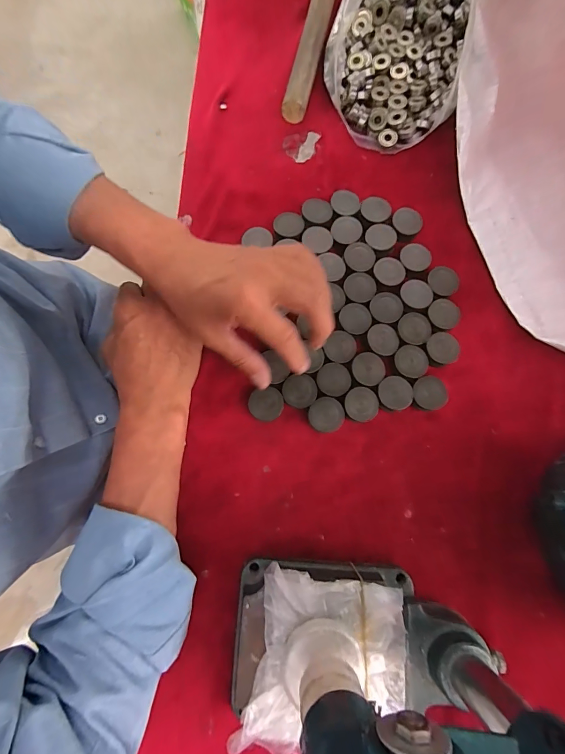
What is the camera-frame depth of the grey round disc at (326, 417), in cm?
33.2
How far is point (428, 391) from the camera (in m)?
0.332
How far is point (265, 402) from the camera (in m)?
0.326
